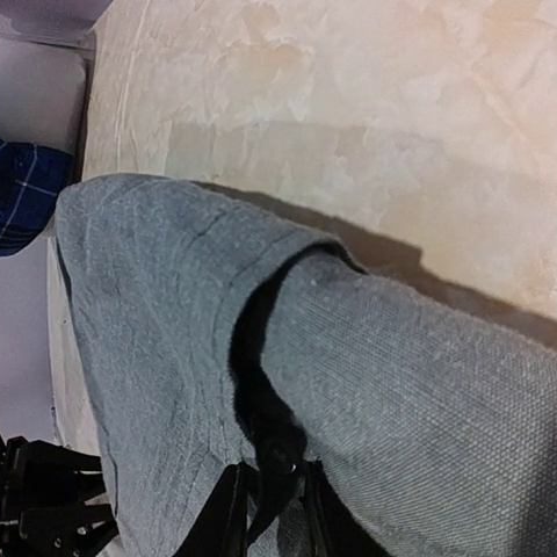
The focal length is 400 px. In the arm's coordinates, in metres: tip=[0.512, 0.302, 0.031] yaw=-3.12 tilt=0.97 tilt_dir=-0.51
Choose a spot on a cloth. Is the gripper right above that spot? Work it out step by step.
Cloth: pixel (2, 186)
Going straight down, the gripper lands at: (275, 481)
Error right in the image ≈ -0.330 m
Error up in the image ≈ 0.145 m
Image right, in the arm's axes = (cos(yaw), sin(yaw)) = (cos(-3.12), sin(-3.12)) = (-1.000, -0.022)
Image up, in the arm's axes = (-sin(yaw), cos(yaw)) = (0.022, -1.000)
Move = error right · image right + error up · image up = -0.330 · (-1.000, -0.022) + 0.145 · (0.022, -1.000) = (0.333, -0.138) m
Goal = tip + move = (0.512, 0.302) + (0.333, -0.138) = (0.845, 0.164) m
Length of the move = √(0.333² + (-0.138)²) = 0.360 m
Lined up (within 0.02 m)? 0.360 ≥ 0.02, so no
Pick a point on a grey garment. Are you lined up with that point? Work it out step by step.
Grey garment: pixel (463, 440)
Going straight down, the gripper lands at: (275, 481)
Error right in the image ≈ 0.050 m
Error up in the image ≈ 0.026 m
Image right, in the arm's axes = (cos(yaw), sin(yaw)) = (cos(-3.12), sin(-3.12)) = (-1.000, -0.022)
Image up, in the arm's axes = (-sin(yaw), cos(yaw)) = (0.022, -1.000)
Move = error right · image right + error up · image up = 0.050 · (-1.000, -0.022) + 0.026 · (0.022, -1.000) = (-0.049, -0.027) m
Goal = tip + move = (0.512, 0.302) + (-0.049, -0.027) = (0.463, 0.275) m
Length of the move = √((-0.049)² + (-0.027)²) = 0.056 m
Lined up (within 0.02 m)? 0.056 ≥ 0.02, so no
